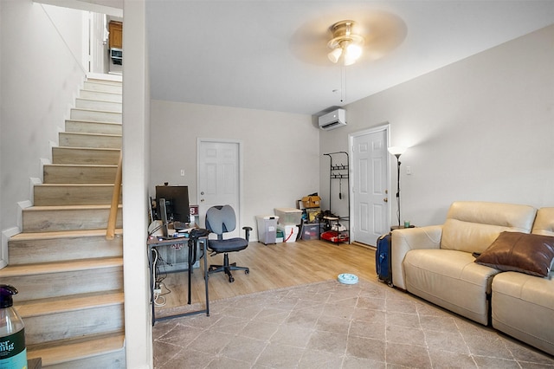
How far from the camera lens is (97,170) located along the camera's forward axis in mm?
2916

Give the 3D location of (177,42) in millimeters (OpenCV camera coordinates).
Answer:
(-1066, -1509, 2998)

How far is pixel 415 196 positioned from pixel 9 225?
4.46 metres

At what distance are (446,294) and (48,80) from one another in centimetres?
429

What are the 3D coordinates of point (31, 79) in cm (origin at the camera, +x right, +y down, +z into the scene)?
(-210, -90, 241)

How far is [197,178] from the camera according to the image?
5.27m

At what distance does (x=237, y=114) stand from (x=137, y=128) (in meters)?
3.96

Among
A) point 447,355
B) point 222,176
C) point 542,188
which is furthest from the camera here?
point 222,176

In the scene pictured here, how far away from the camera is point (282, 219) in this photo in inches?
219

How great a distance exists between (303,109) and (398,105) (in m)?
1.98

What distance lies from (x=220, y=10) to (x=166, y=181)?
333 centimetres

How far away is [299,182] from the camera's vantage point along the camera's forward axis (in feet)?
20.1

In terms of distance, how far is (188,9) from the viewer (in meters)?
2.42

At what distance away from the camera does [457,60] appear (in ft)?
11.3

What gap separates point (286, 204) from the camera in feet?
19.7

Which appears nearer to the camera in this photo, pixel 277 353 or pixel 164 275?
pixel 277 353

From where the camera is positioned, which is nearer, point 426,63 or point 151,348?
point 151,348

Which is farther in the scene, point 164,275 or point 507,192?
point 164,275

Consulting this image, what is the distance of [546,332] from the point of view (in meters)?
1.87

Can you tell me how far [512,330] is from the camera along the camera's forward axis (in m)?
2.06

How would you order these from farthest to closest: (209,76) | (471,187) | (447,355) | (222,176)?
(222,176) → (209,76) → (471,187) → (447,355)

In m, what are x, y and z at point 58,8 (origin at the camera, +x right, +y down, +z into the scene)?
(-2.38, -1.92, 3.06)

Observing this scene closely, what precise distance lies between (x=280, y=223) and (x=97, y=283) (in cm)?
379
